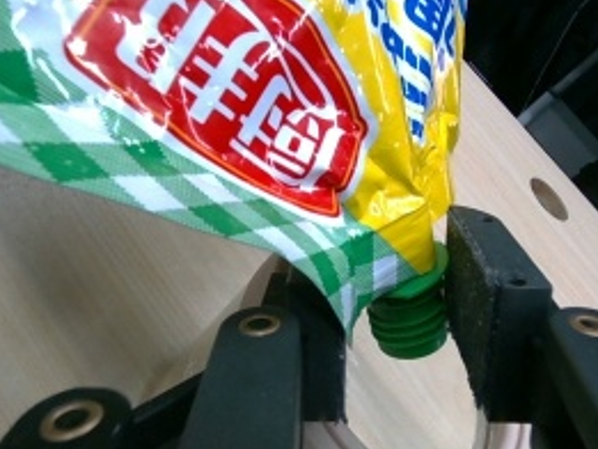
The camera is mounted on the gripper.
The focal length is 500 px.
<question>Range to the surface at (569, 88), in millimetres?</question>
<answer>1491 millimetres</answer>
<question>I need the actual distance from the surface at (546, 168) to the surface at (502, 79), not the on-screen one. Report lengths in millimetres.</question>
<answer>1534 millimetres</answer>
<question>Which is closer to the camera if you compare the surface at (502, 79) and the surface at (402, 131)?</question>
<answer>the surface at (402, 131)</answer>
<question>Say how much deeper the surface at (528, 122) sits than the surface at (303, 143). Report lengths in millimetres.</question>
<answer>1516 millimetres</answer>
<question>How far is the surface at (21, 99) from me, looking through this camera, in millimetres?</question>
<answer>50 millimetres</answer>
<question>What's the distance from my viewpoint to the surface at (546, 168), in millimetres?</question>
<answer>487 millimetres</answer>
